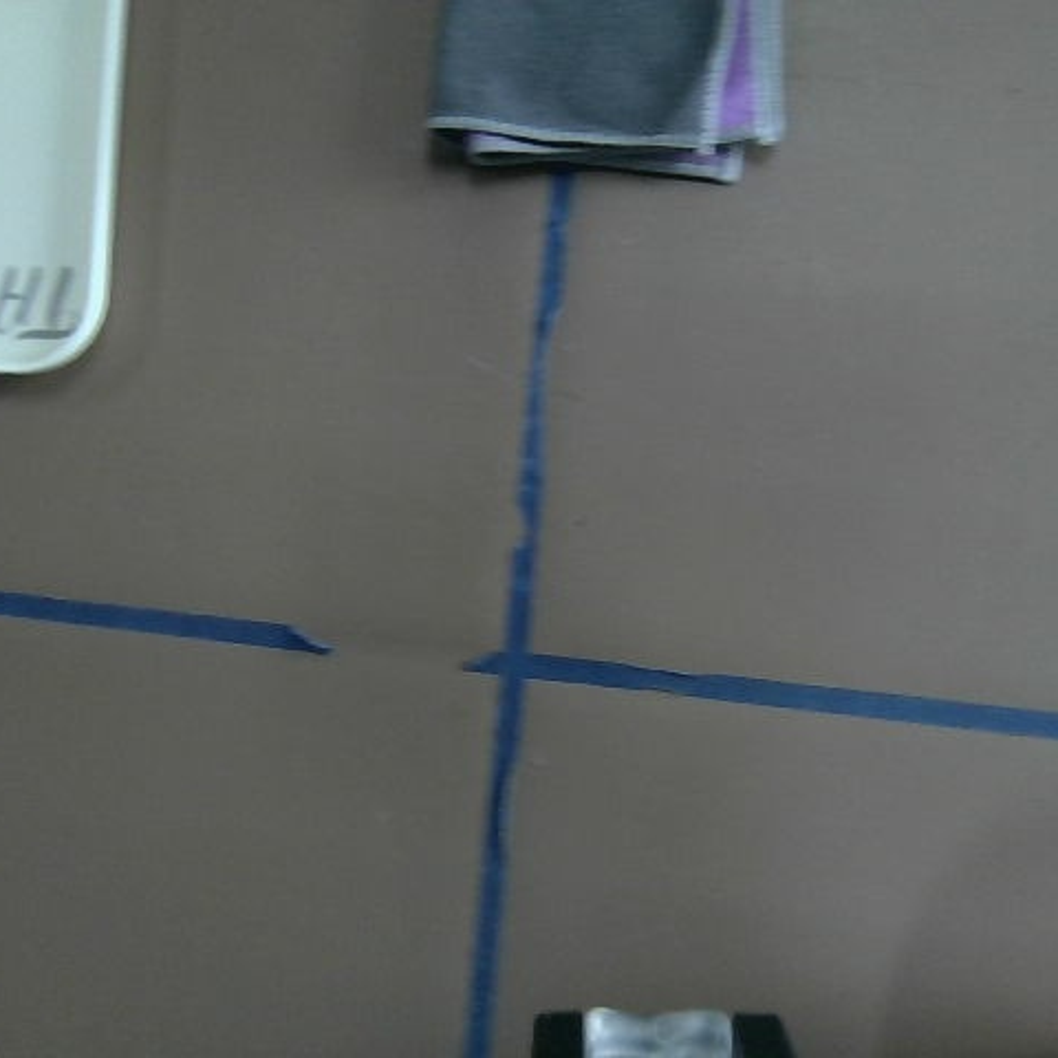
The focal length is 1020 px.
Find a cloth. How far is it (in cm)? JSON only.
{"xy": [649, 87], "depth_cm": 39.7}
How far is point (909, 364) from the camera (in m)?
0.39
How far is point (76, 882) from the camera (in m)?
0.41
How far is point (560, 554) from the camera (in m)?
0.40
